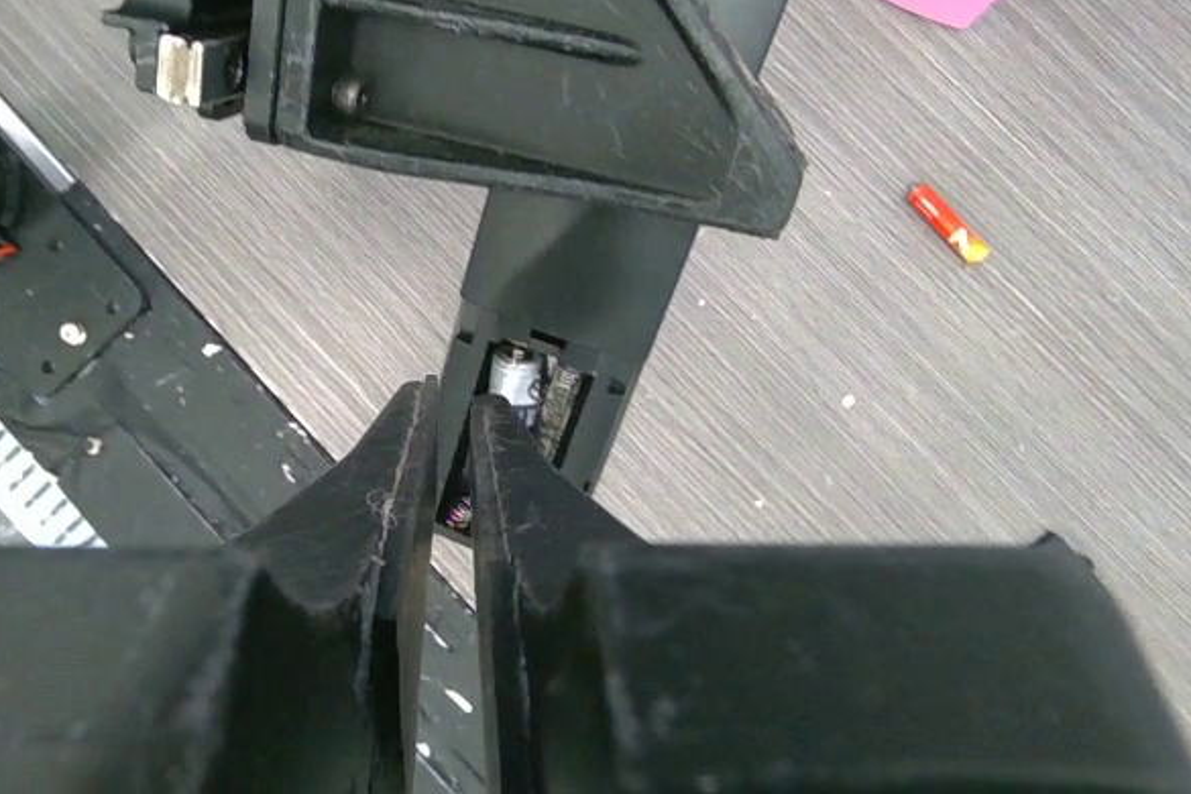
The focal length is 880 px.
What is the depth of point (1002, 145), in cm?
40.7
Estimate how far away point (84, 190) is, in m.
0.413
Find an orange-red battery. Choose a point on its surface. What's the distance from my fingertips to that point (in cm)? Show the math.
Where the fingertips would meet: pixel (448, 408), depth ≈ 14.9 cm
Orange-red battery: pixel (933, 208), depth ≈ 39.8 cm
Ahead = object depth - fingertip depth = 39.8 - 14.9 = 24.9 cm
Right of the fingertips ≈ 21.5 cm
Down from the fingertips ≈ -6.2 cm
Total distance = √(ahead² + right² + down²) = √(24.9² + 21.5² + (-6.2)²) = 33.5 cm
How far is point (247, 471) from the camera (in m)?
0.405
